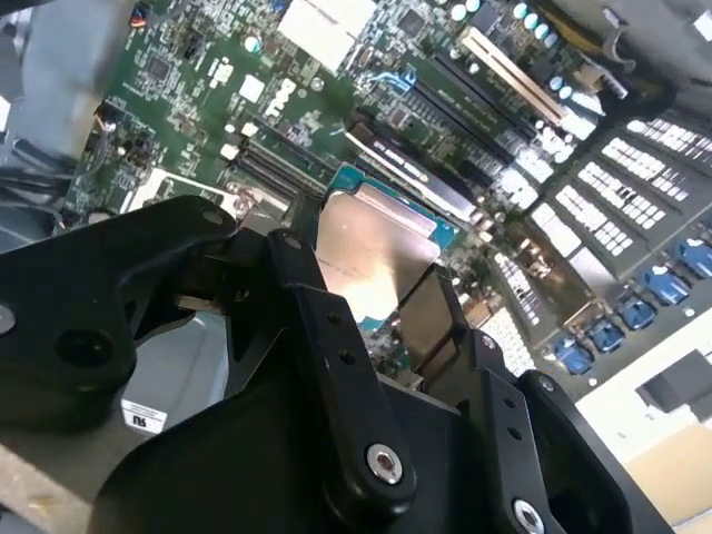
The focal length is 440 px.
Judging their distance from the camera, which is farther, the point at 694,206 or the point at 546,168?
the point at 546,168

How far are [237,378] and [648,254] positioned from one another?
22.6 cm

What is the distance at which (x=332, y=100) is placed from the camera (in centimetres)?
28.7

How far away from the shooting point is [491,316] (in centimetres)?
34.1

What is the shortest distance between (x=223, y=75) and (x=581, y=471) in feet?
0.918

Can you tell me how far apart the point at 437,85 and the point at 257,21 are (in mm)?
118

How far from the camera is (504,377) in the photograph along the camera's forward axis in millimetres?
110

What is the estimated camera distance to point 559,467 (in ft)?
0.314

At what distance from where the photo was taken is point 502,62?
0.864 feet

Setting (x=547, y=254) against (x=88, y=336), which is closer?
(x=88, y=336)

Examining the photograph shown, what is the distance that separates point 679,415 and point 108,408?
632mm

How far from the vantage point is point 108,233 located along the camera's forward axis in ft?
0.279

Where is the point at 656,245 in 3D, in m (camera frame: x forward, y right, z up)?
(0.228, 0.158, 0.011)

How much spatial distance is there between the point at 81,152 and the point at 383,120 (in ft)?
0.717

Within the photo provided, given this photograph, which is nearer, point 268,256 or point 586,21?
point 268,256

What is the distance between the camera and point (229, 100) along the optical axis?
0.285m

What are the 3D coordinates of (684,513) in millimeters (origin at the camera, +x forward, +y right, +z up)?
(2312, 1745, -1310)

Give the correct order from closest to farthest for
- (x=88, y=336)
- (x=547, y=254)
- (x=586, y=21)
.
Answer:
(x=88, y=336)
(x=586, y=21)
(x=547, y=254)

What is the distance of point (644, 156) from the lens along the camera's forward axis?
0.858ft

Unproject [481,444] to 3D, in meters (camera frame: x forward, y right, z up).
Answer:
(0.080, 0.023, -0.032)

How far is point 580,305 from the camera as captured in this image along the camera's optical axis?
0.825 feet

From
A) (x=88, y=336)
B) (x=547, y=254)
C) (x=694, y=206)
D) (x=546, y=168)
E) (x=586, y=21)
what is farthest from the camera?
(x=546, y=168)

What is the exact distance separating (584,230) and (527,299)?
0.056 meters
